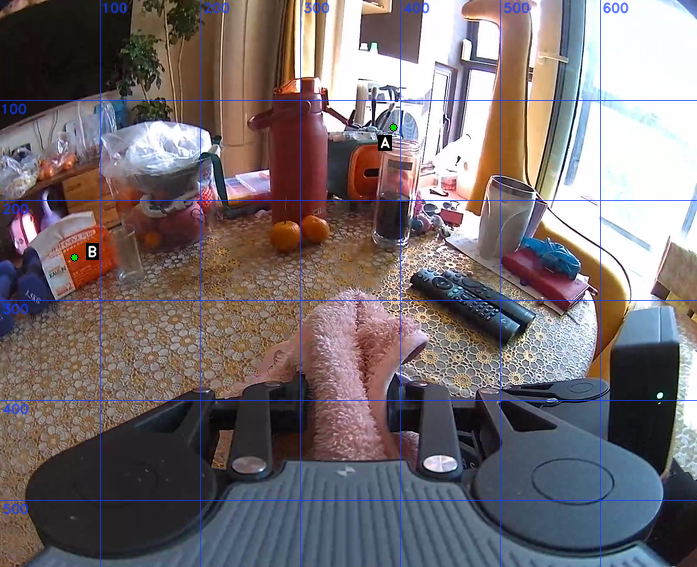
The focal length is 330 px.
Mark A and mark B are 80 inches apart.
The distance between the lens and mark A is 77 inches.
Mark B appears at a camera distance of 15 inches.
